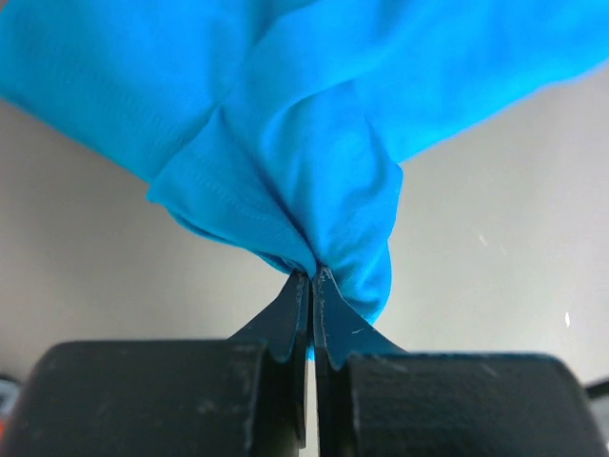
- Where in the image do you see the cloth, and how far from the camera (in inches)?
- (315, 143), 5 inches
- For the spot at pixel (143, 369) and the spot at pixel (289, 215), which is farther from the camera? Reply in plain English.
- I think the spot at pixel (289, 215).
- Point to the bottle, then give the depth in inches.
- I'd need a view that shows the bottle, and this one doesn't.
